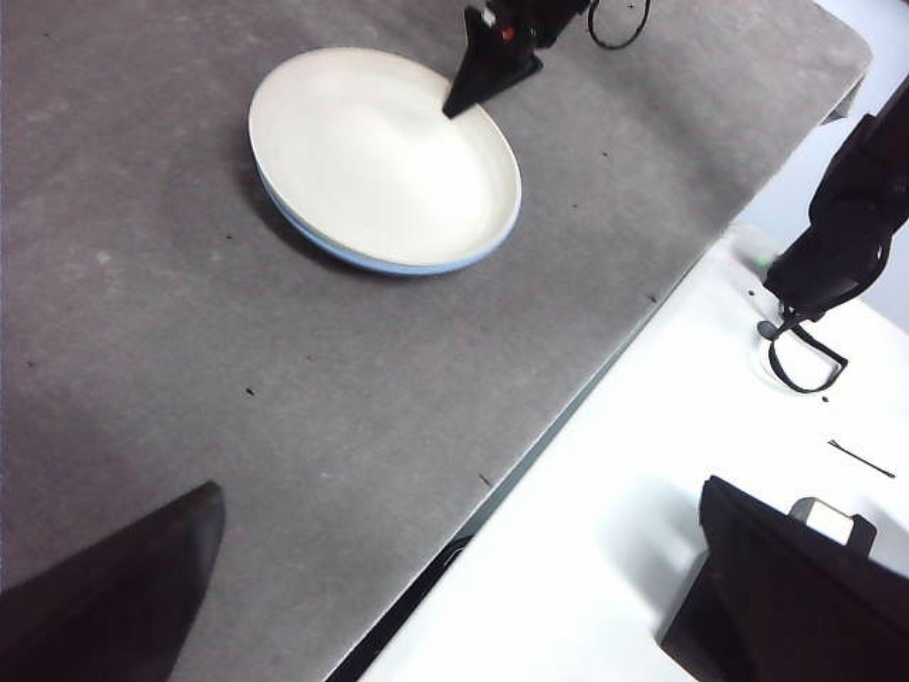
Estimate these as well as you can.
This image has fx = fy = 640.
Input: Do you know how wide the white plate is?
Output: 21.1 cm
